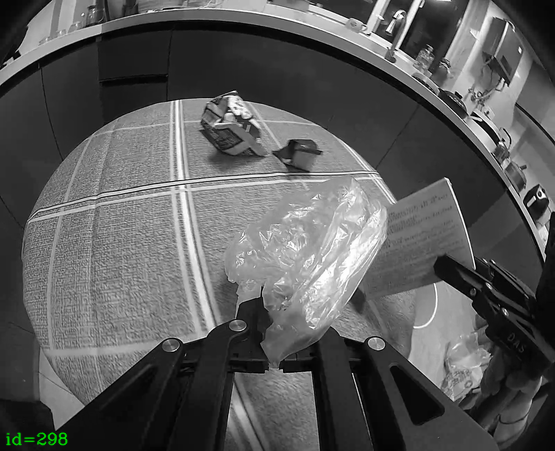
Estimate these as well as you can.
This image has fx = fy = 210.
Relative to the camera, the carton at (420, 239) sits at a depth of 5.4 in.
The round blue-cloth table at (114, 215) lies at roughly 7.0 in from the camera.
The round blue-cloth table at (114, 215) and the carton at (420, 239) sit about 11.2 in from each other.
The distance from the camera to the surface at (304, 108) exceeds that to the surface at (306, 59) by 6.8 in.
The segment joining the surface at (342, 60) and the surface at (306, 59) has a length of 5.2 in.
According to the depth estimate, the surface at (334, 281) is 3.2 in from the camera.
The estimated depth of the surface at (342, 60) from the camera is 21.2 in.
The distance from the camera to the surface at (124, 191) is 7.8 in.
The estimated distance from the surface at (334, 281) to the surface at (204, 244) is 5.6 in.
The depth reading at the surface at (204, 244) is 7.5 in.
